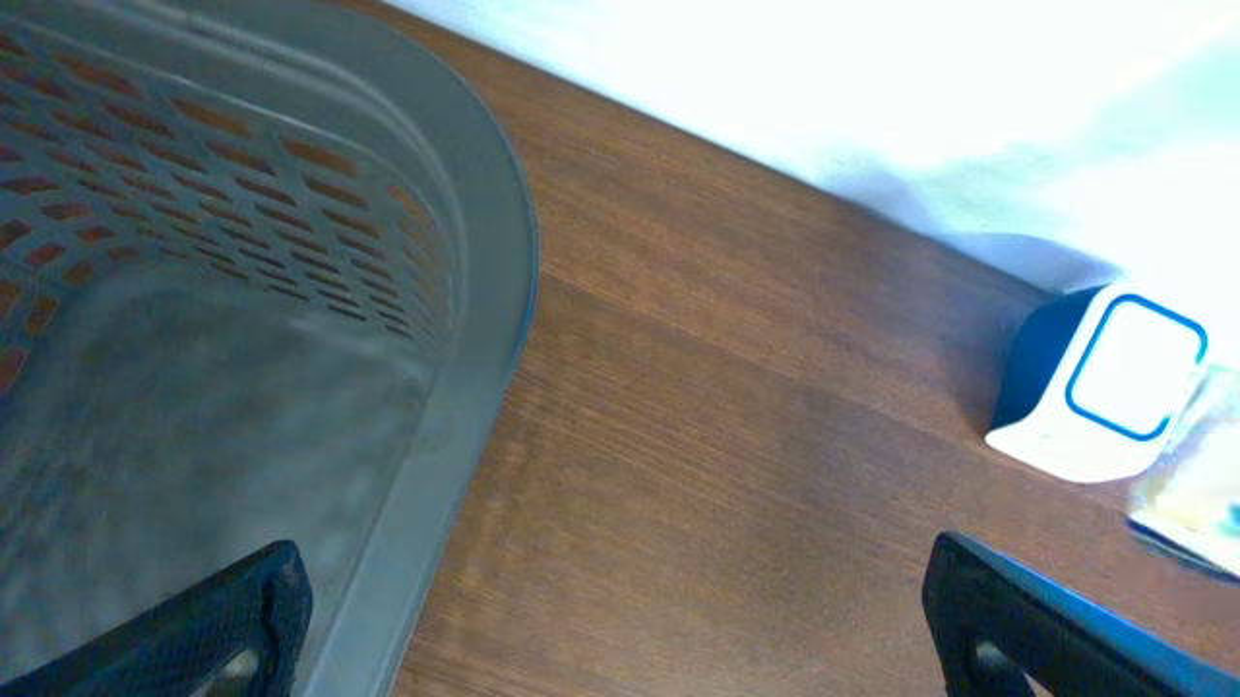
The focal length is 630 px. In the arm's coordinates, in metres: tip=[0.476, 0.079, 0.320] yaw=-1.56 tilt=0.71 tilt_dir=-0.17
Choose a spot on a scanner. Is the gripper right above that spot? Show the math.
Scanner: at (1105, 378)
Spot straight below the gripper: (546, 519)
Offset right in the picture ≈ 0.360 m
Offset up in the picture ≈ 0.091 m
Picture right, in the arm's axes = (cos(yaw), sin(yaw)) = (cos(-1.56), sin(-1.56)) = (0.011, -1.000)
Picture up, in the arm's axes = (-sin(yaw), cos(yaw)) = (1.000, 0.011)
Move = offset right × picture right + offset up × picture up = 0.360 × (0.011, -1.000) + 0.091 × (1.000, 0.011) = (0.095, -0.359) m
Target = tip + move = (0.476, 0.079) + (0.095, -0.359) = (0.571, -0.280) m
Distance to move = √(0.095² + (-0.359)²) = 0.371 m
Lined up (within 0.02 m)? 0.371 ≥ 0.02, so no
